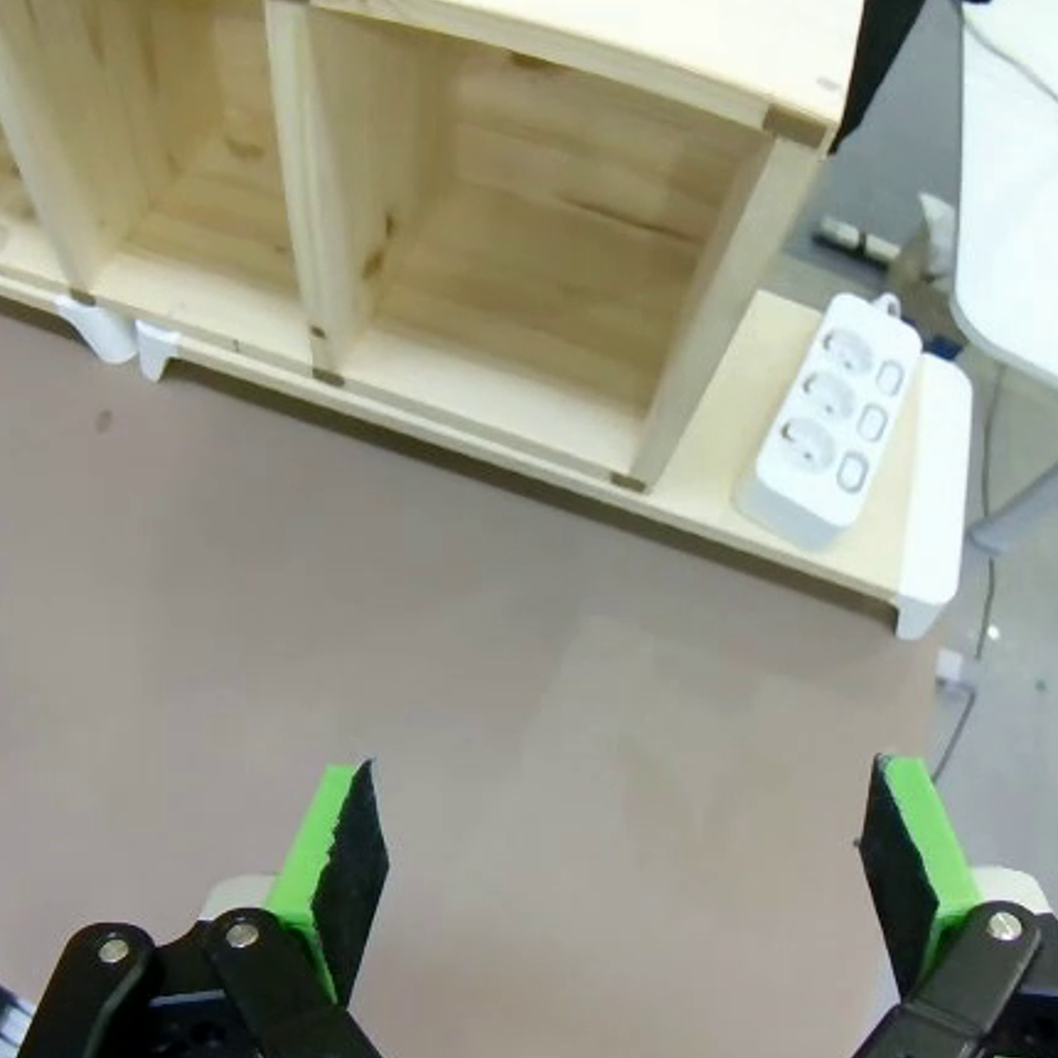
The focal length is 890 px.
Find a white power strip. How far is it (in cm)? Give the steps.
Location: (805, 485)
Opposite edges: (788, 392), (887, 442)
Size in pixels = sqrt((887 - 788)^2 + (442 - 392)^2) = 111 px
True size ≈ 6.9 cm
Distance = focal length * true size / size in pixels = 890 * 6.9 / 111 = 55.3 cm
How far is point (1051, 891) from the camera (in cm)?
145.1
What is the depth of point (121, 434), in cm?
53.6
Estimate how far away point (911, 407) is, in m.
0.60
